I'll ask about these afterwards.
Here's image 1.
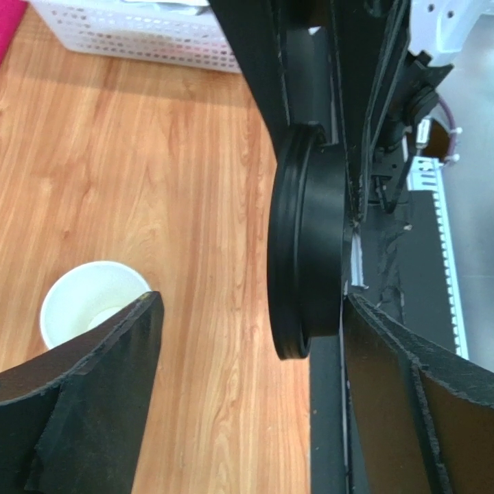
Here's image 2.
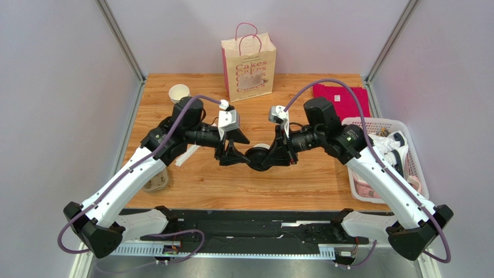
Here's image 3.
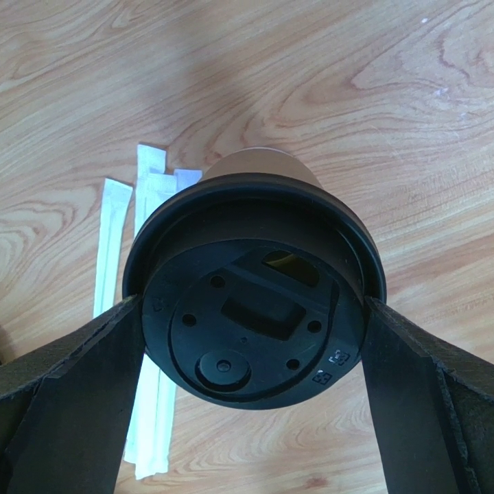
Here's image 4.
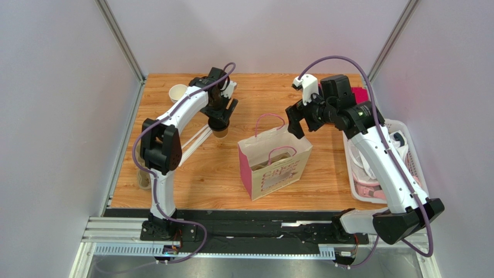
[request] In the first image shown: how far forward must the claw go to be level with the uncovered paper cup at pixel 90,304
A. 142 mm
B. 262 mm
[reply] A
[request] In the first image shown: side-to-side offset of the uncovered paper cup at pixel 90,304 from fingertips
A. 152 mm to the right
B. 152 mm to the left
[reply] B
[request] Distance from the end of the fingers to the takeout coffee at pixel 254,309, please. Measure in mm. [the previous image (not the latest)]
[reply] 5 mm
